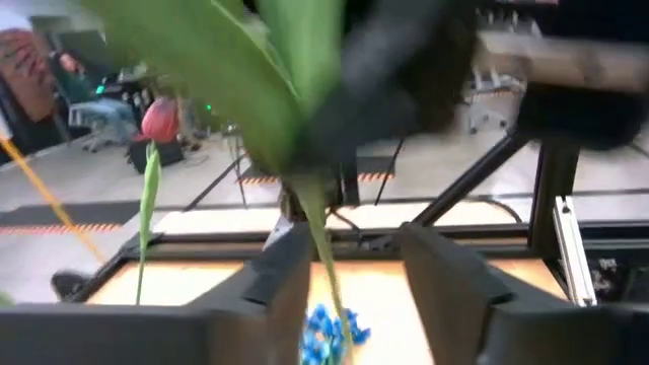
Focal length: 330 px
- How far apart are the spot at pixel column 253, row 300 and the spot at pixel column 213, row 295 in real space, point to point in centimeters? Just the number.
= 0.8
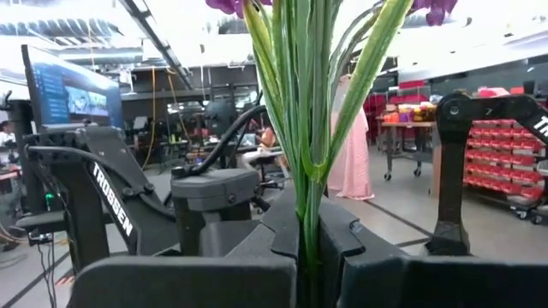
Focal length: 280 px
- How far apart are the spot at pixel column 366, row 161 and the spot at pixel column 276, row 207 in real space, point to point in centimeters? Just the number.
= 396.9
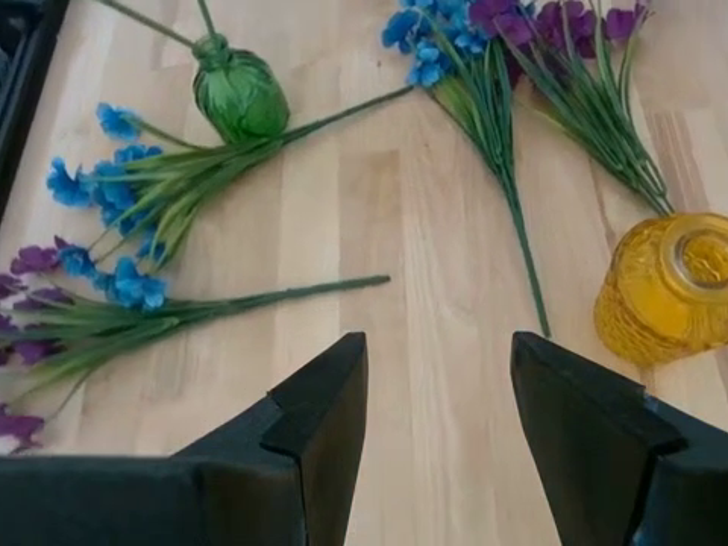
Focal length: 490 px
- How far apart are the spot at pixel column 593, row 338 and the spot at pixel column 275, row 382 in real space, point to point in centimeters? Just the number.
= 21.0
